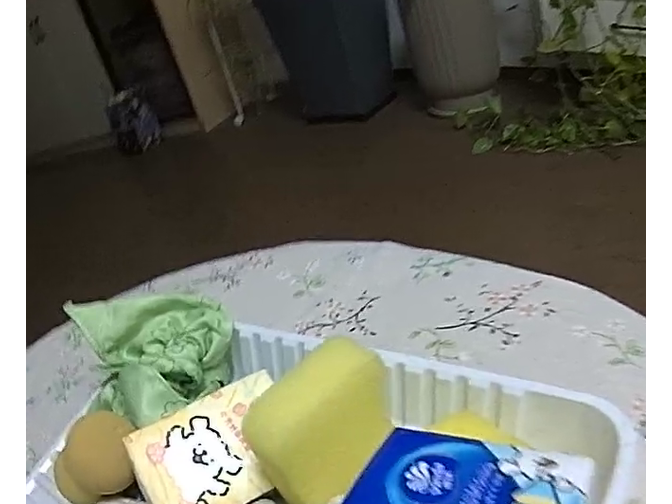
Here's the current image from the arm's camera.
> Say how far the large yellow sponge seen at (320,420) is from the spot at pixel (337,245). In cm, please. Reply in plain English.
The 3D distance between the large yellow sponge seen at (320,420) and the spot at pixel (337,245) comes to 21.7 cm.
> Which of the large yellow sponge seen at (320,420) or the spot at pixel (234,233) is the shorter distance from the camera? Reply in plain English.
Of the large yellow sponge seen at (320,420) and the spot at pixel (234,233), the camera is closer to the large yellow sponge seen at (320,420).
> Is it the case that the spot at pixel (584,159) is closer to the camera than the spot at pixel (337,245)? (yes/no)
No.
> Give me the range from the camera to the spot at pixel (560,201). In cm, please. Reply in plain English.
From the look of it, the spot at pixel (560,201) is 125.0 cm from the camera.
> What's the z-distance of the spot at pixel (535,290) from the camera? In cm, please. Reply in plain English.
The spot at pixel (535,290) lies at roughly 31.2 cm from the camera.
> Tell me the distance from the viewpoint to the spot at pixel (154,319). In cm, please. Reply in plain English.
The range from the camera to the spot at pixel (154,319) is 30.4 cm.
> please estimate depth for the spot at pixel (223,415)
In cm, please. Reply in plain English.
The spot at pixel (223,415) has a depth from the camera of 24.0 cm.
